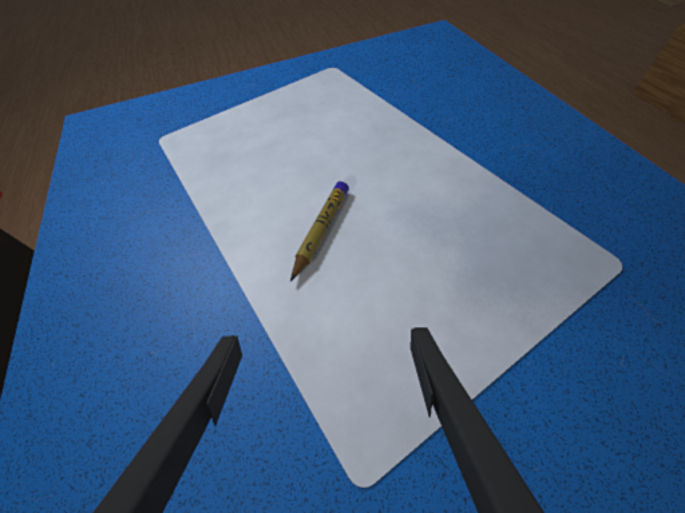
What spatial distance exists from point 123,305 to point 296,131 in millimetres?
272

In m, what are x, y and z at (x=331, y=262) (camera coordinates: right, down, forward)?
(-0.010, 0.005, 0.290)

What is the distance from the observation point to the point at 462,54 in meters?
0.486

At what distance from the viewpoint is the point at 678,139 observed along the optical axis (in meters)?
1.303

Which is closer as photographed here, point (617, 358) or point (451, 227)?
point (617, 358)

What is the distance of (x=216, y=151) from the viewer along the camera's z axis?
39.3cm

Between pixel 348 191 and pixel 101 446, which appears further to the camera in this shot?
pixel 348 191

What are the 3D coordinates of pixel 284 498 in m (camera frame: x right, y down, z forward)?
(-0.036, 0.150, 0.198)

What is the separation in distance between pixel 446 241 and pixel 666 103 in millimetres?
1828

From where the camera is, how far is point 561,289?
259mm

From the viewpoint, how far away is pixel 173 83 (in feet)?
6.130

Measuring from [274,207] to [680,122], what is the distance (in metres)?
1.902

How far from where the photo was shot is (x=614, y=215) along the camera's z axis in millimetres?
299

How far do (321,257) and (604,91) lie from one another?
1932mm

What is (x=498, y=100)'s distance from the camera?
0.413m

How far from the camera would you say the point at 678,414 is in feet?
0.680

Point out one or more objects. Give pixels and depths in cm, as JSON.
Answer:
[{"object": "marker", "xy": [319, 229], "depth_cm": 29.4}]
